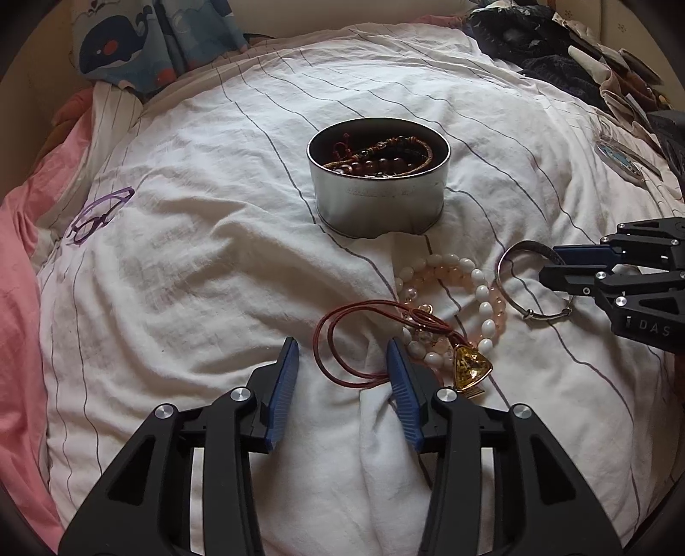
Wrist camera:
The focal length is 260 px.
At which pixel can you see a rumpled white striped sheet, and how far away, in cm? If something is missing from the image, reply 'can't see it'. [213, 278], 14.7 centimetres
What distance is the amber pendant from the camera at? In cm, please. If something is missing from the image, reply 'can't see it'. 10.9 centimetres.
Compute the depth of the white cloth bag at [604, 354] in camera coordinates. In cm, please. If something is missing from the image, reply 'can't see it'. can't see it
What's the distance from my viewpoint to point [430, 344]? In cm, please. 12.2 centimetres.
Next, the distance between point [226, 239] and point [371, 489]. In cm, please. 15.2 centimetres.
